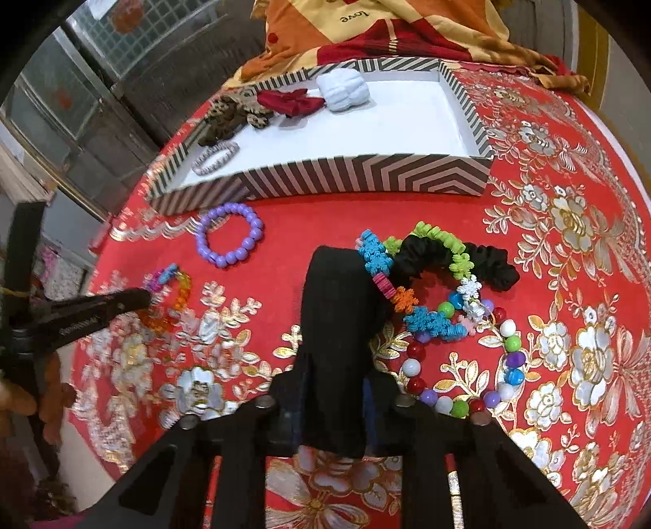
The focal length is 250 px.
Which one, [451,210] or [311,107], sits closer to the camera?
[451,210]

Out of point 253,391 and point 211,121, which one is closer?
point 253,391

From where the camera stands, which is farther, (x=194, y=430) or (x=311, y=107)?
(x=311, y=107)

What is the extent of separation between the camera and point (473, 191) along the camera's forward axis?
152 mm

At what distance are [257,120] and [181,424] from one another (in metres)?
0.31

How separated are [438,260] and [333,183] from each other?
0.10 metres

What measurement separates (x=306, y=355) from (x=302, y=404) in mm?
31

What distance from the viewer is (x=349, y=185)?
0.579ft

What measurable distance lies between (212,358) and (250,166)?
0.19m

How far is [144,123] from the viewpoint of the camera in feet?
2.77

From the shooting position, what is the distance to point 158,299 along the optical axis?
0.651 feet

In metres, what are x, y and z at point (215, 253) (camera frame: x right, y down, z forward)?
(-0.087, -0.010, 0.186)

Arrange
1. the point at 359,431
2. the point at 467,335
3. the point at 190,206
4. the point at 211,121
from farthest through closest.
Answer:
the point at 211,121 > the point at 190,206 > the point at 467,335 > the point at 359,431

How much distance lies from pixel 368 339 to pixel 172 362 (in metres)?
0.16

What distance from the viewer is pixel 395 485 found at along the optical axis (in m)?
0.09

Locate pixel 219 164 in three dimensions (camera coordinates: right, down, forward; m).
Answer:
(-0.122, -0.119, 0.258)

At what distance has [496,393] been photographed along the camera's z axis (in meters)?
0.10

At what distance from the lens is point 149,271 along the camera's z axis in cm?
22.3

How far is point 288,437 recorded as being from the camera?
62 mm

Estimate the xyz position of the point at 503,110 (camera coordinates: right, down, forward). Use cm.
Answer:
(20.6, -19.0, 19.9)

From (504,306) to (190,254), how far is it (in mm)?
247

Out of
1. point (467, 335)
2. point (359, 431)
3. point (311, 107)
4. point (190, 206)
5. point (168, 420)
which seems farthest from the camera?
point (311, 107)

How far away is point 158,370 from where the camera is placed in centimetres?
16.3
